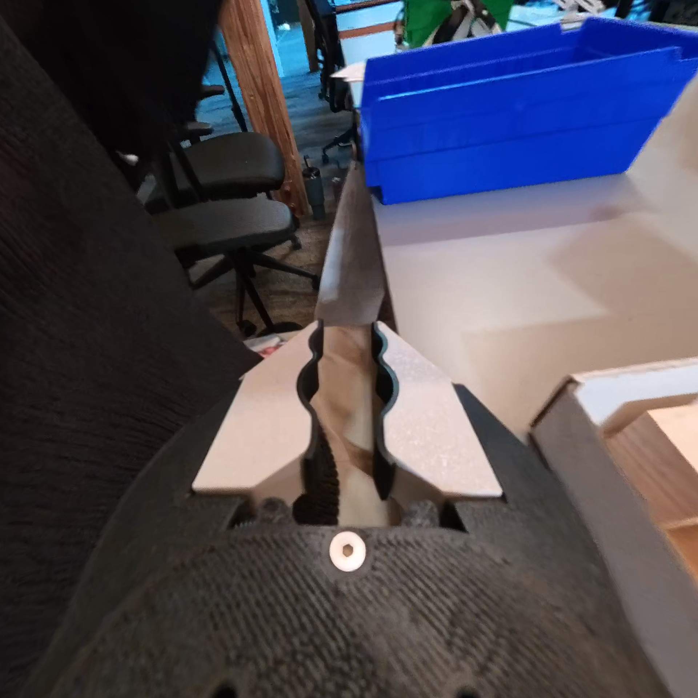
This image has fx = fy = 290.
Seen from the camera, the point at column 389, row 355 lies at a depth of 106 mm.
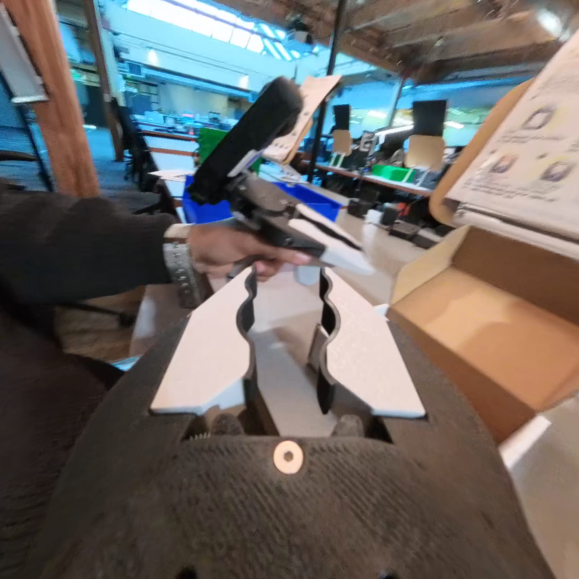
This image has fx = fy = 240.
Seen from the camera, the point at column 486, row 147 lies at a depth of 385 mm.
